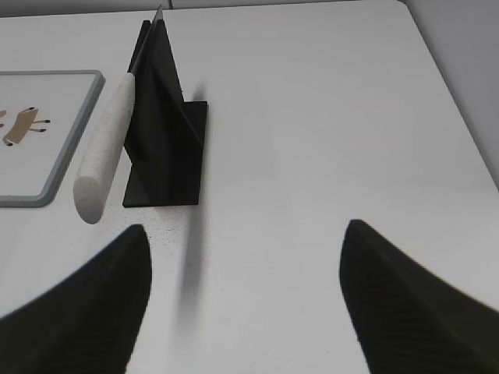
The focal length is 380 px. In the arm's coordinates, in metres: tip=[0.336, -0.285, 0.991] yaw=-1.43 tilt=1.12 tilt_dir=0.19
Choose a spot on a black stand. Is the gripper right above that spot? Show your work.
Black stand: at (165, 136)
Going straight down, the gripper lands: below the picture
Error right in the picture ≈ -0.093 m
Error up in the picture ≈ 0.218 m
Picture right, in the arm's axes = (cos(yaw), sin(yaw)) = (cos(-1.43), sin(-1.43)) = (0.140, -0.990)
Picture up, in the arm's axes = (-sin(yaw), cos(yaw)) = (0.990, 0.140)
Move = error right × picture right + error up × picture up = -0.093 × (0.140, -0.990) + 0.218 × (0.990, 0.140) = (0.203, 0.123) m
Target = tip + move = (0.336, -0.285) + (0.203, 0.123) = (0.539, -0.162) m
Distance to move = √(0.203² + 0.123²) = 0.237 m
Lined up (within 0.02 m)? 0.237 ≥ 0.02, so no
